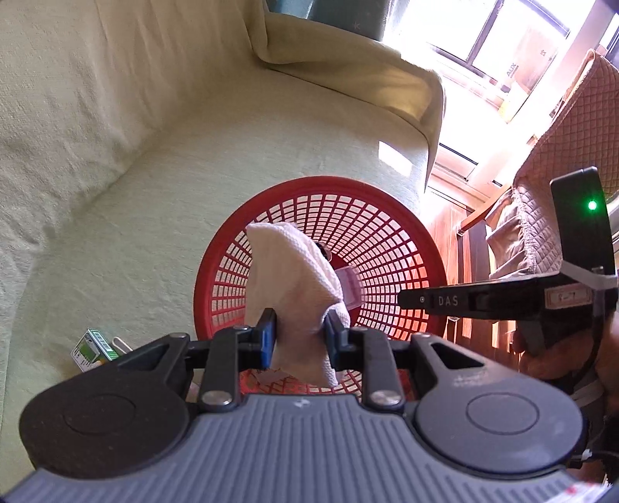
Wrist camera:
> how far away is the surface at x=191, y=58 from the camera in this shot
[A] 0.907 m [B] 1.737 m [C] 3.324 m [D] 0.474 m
D
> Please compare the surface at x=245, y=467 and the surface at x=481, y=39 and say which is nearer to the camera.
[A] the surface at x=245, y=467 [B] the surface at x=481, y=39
A
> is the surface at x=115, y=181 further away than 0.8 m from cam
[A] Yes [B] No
B
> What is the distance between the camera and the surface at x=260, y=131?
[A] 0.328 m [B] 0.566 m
B
